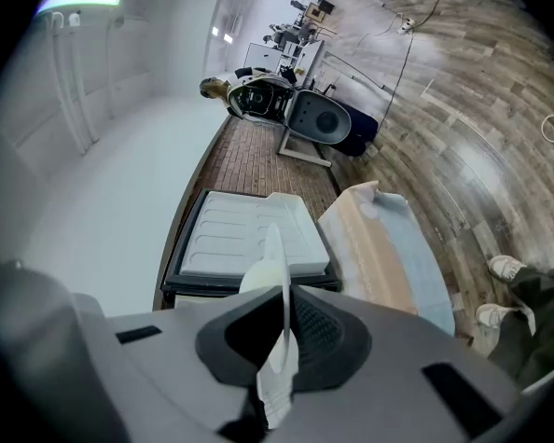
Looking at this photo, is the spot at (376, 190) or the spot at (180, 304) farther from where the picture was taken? The spot at (376, 190)
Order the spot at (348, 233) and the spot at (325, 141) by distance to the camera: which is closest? The spot at (348, 233)
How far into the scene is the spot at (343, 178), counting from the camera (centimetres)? 147.0 cm
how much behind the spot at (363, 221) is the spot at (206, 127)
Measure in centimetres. 86.9 cm
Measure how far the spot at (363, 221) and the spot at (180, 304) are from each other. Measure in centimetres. 53.9 cm
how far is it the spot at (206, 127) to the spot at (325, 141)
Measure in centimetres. 121.1 cm
